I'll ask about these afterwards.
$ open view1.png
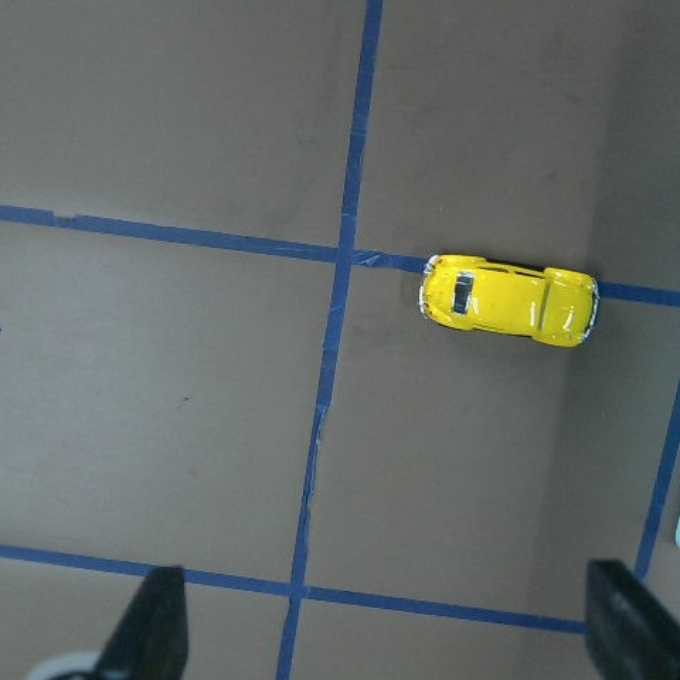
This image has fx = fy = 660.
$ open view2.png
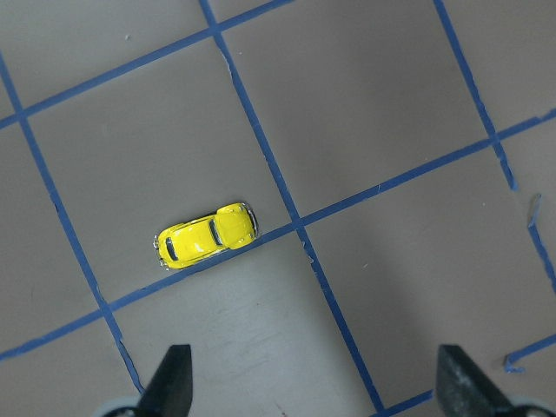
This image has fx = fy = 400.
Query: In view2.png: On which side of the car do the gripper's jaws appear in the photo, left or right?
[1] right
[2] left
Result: [1]
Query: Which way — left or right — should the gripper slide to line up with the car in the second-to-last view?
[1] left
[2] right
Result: [2]
